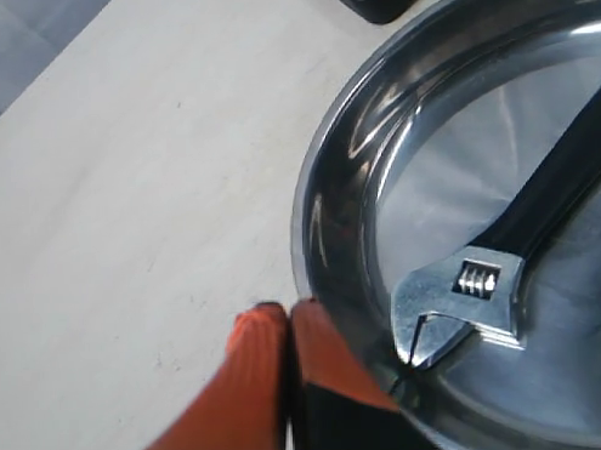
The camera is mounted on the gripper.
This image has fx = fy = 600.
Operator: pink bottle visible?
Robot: No.
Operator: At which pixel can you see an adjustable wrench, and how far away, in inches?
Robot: column 526, row 251, 10 inches
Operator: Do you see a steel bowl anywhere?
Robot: Yes.
